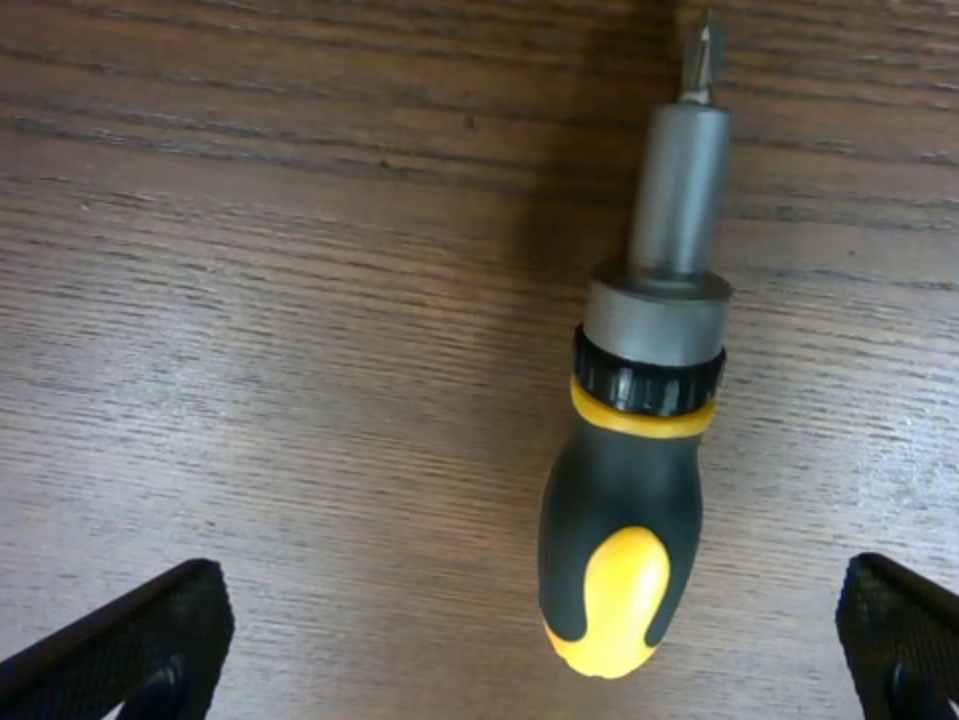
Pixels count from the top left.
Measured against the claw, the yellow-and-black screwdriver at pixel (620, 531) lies right.
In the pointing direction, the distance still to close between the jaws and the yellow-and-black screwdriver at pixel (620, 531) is 0.5 inches.
